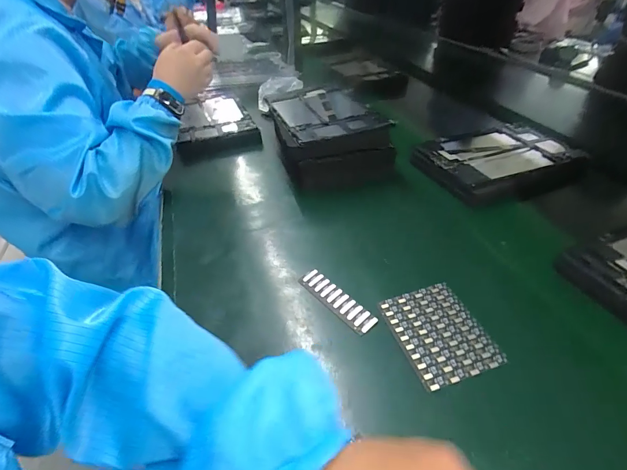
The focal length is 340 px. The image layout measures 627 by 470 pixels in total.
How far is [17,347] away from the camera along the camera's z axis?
212 millimetres

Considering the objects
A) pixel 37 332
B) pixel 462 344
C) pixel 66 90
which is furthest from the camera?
pixel 66 90

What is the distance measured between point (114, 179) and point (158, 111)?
12.0cm

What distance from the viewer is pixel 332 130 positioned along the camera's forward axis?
0.501m

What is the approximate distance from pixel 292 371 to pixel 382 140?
0.375m

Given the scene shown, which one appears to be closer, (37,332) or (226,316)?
(37,332)

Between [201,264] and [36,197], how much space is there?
0.260m

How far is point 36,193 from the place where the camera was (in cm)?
46.8

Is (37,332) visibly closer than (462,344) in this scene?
Yes

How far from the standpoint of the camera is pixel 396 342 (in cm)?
32.4

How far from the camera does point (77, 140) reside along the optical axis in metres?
0.448

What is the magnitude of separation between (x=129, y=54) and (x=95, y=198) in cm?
51.6

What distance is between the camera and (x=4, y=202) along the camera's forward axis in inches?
20.88

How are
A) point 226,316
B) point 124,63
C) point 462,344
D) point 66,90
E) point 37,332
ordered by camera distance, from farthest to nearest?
1. point 124,63
2. point 66,90
3. point 226,316
4. point 462,344
5. point 37,332

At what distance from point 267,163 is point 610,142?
814mm

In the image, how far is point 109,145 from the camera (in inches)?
18.59

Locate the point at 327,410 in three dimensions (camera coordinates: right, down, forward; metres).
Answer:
(0.008, 0.101, 0.198)

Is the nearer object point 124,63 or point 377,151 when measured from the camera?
point 377,151

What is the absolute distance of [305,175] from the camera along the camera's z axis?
509mm

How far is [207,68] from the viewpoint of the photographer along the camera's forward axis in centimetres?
57.4

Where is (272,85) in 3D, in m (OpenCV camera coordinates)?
(-0.095, -0.347, 0.799)

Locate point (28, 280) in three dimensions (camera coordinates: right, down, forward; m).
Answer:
(-0.210, 0.034, 0.253)

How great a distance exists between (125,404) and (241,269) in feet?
0.627
